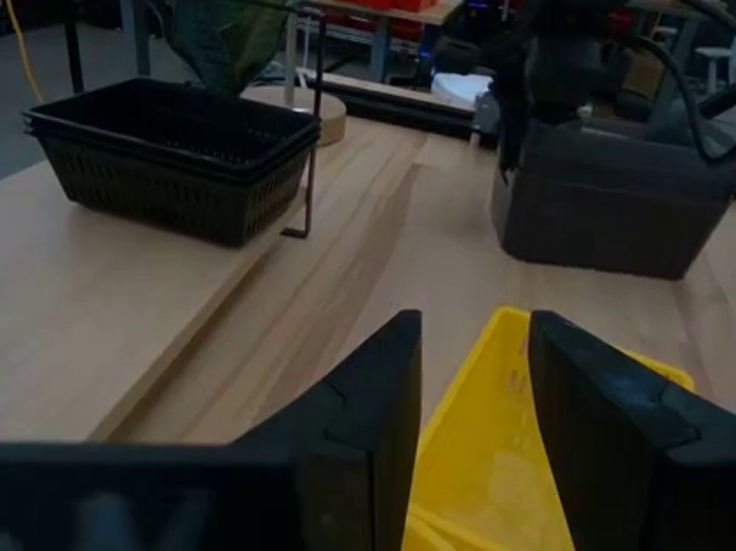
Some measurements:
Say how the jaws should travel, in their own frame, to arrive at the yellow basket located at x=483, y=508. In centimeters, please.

1.6 to the right, 17.0 down, 12.8 forward

